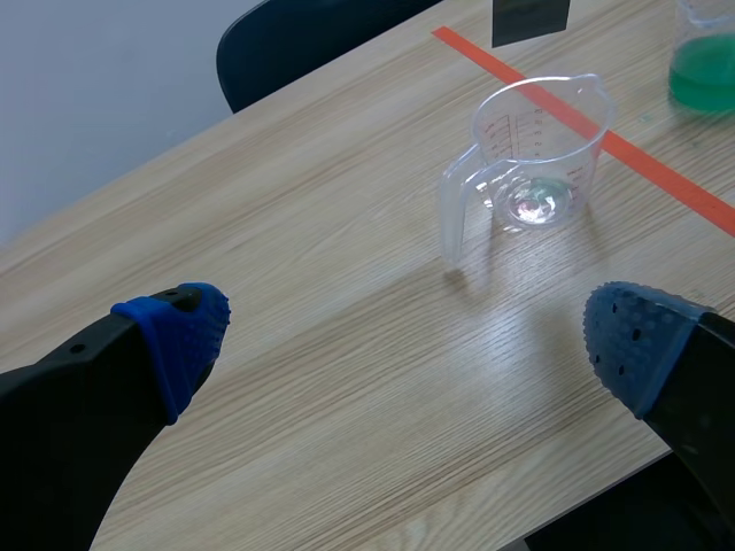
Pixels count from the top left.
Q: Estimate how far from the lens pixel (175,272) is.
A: ~47.1 centimetres
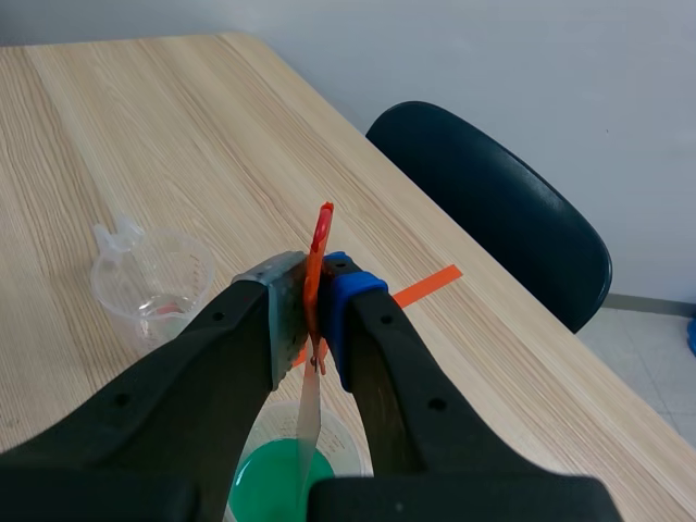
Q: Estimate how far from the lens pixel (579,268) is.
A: ~53.9 centimetres
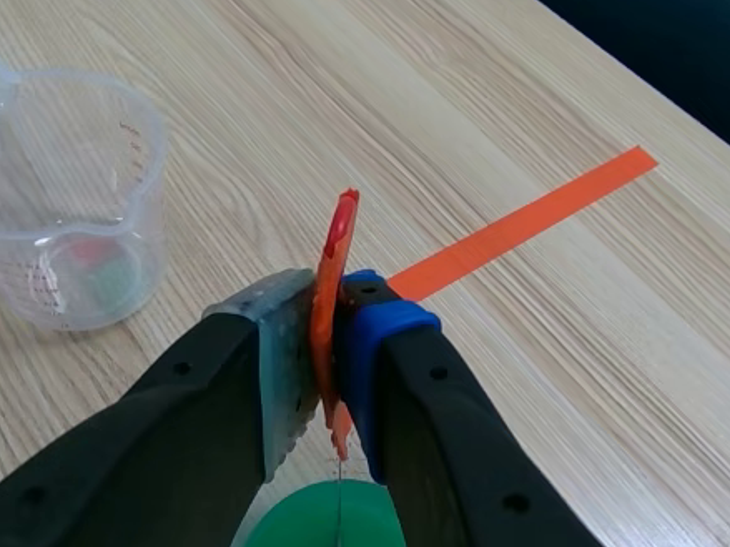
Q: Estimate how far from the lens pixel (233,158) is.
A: ~38.2 centimetres
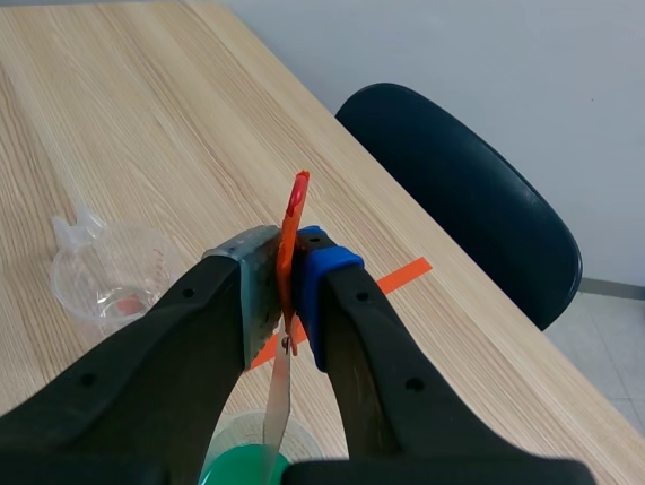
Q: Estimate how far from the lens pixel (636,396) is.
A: ~145.7 centimetres
